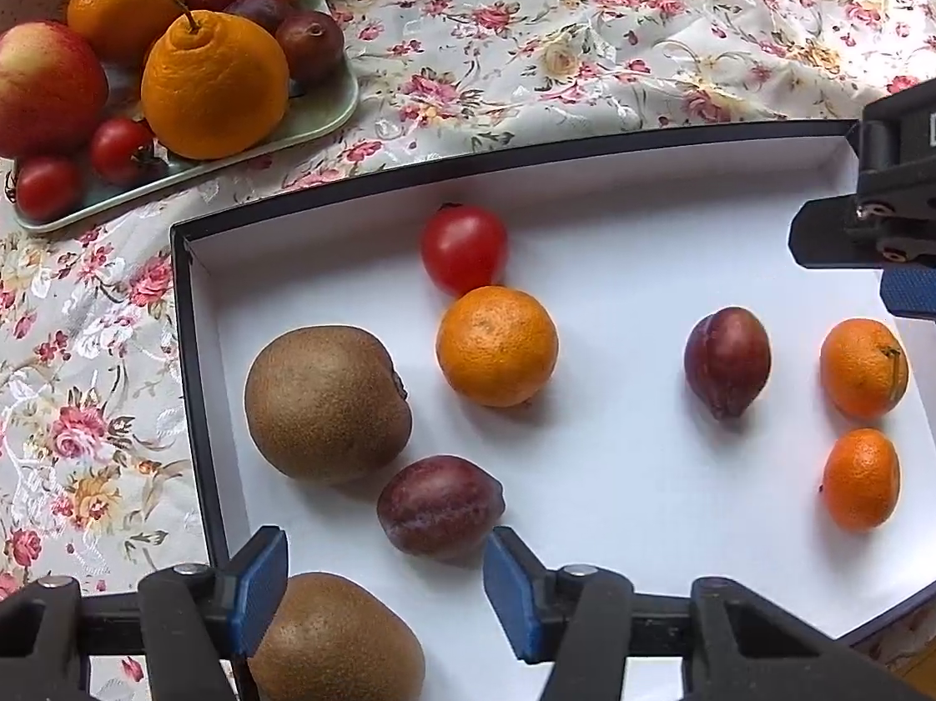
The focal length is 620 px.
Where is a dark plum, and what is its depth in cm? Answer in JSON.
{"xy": [440, 508], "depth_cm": 19.4}
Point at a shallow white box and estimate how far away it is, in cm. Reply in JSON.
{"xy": [636, 187], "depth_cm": 25.1}
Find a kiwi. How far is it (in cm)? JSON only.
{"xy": [334, 643], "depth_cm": 16.8}
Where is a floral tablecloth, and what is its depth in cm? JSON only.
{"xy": [553, 20], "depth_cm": 29.4}
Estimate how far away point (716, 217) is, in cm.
24.9
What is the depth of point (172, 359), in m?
0.247
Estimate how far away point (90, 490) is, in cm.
23.2
